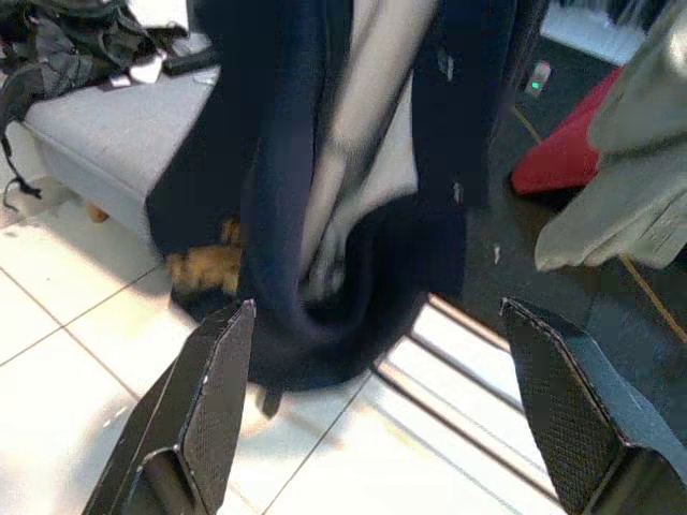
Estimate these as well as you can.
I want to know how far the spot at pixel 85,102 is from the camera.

I'd say 82.8 cm.

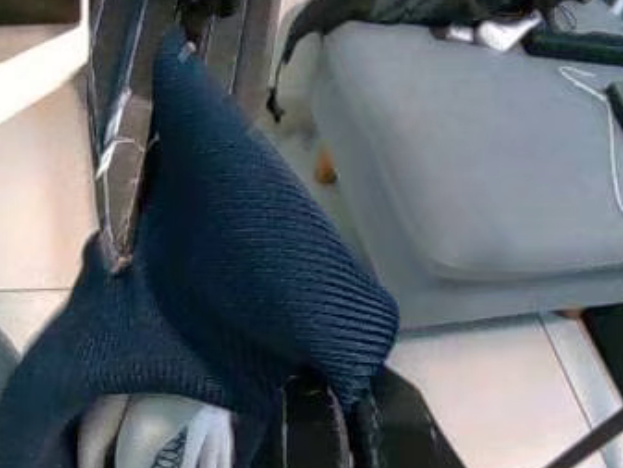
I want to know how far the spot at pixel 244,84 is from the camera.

I'd say 16.9 cm.

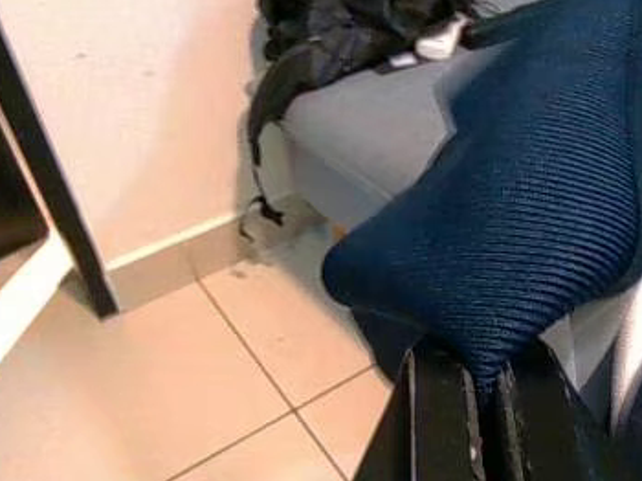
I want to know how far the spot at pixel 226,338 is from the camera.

I'd say 117.1 cm.

